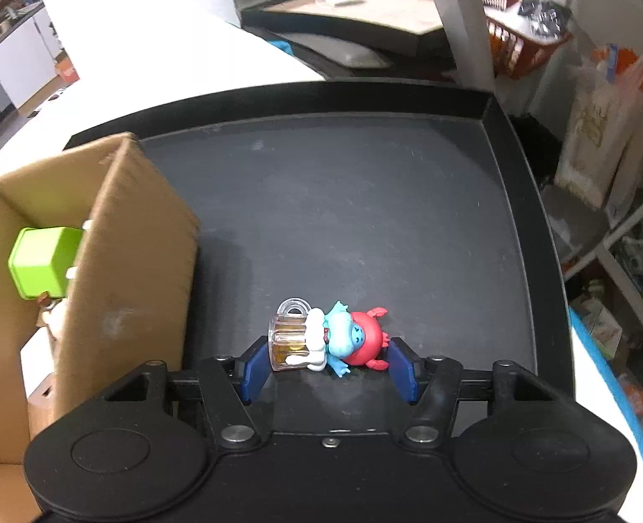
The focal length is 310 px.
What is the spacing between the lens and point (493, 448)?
0.046 m

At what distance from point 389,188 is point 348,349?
0.116m

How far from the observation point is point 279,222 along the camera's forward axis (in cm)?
19.2

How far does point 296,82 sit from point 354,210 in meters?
0.109

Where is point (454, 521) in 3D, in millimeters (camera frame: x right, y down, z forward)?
(20, 39, 32)

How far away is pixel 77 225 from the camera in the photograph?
0.524 feet

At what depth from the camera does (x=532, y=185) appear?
160 millimetres

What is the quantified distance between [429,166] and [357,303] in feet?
0.360

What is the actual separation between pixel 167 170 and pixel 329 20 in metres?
0.294

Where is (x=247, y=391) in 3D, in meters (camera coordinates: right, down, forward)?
(-0.024, 0.041, 0.093)

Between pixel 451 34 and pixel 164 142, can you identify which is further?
pixel 451 34

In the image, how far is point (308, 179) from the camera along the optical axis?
0.204 m

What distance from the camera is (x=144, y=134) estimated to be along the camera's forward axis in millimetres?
238

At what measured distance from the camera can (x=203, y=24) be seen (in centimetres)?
38.9

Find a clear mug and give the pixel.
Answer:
(290,343)

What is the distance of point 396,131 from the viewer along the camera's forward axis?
21.7cm

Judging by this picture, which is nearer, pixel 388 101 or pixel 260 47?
pixel 388 101

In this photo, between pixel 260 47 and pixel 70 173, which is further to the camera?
pixel 260 47
